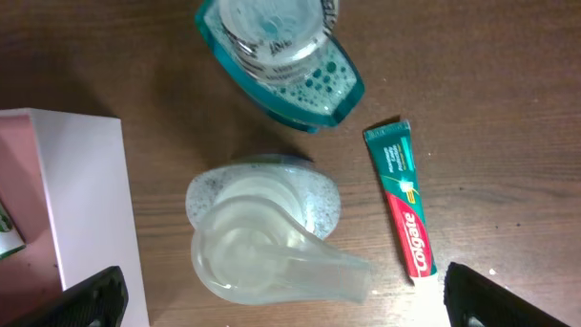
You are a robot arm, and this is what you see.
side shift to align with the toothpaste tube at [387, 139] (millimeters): 89 right
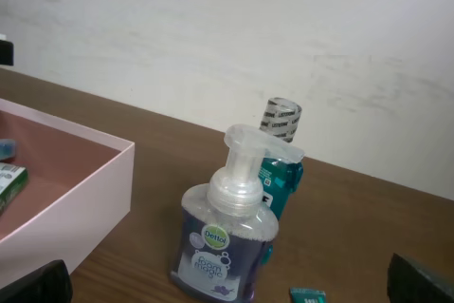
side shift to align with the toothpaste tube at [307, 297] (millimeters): 87 right
